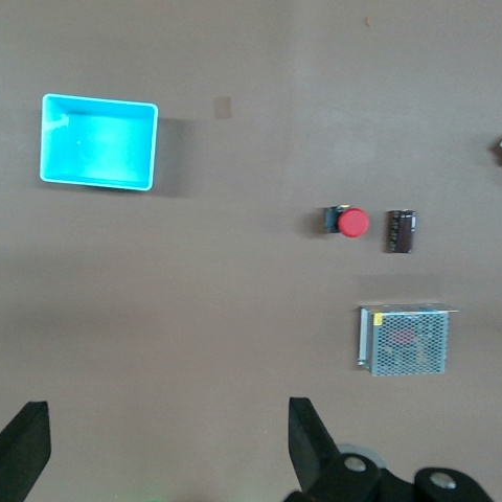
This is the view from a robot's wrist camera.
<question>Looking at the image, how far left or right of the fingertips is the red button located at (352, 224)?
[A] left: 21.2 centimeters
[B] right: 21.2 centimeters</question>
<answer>[B]</answer>
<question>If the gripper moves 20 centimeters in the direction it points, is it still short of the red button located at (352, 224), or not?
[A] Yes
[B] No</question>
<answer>[A]</answer>
